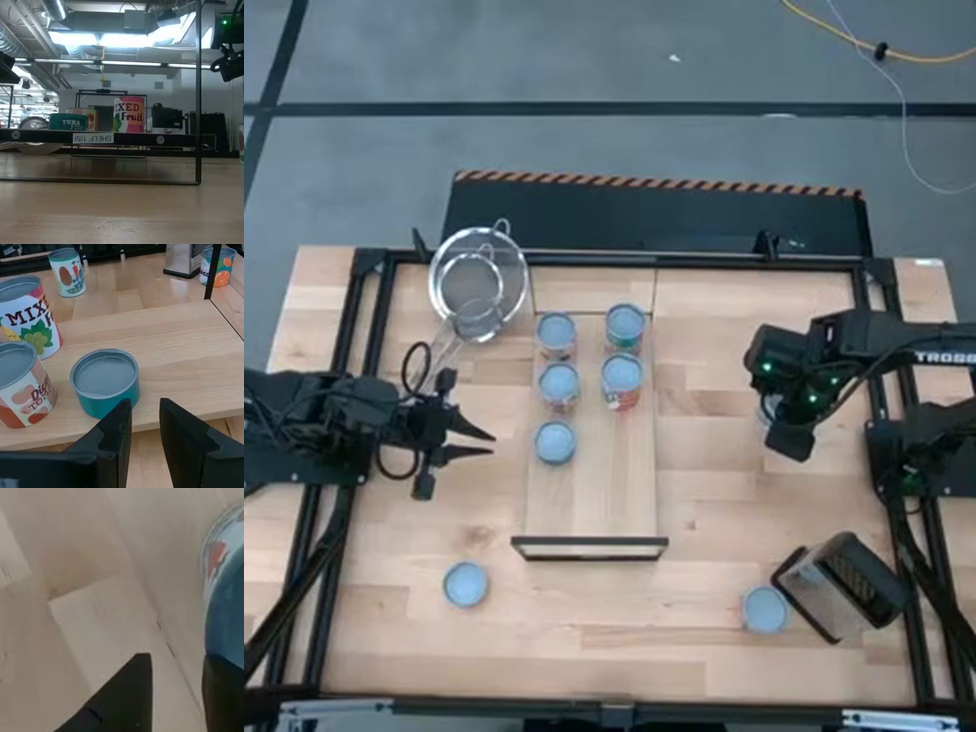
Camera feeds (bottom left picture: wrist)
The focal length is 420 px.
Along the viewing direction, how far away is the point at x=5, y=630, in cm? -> 20.2 cm
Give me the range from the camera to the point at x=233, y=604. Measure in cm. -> 11.2 cm
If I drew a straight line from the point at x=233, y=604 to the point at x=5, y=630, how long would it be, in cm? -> 12.5 cm
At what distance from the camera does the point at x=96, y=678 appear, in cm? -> 20.3 cm
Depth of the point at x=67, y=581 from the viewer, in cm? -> 19.2 cm
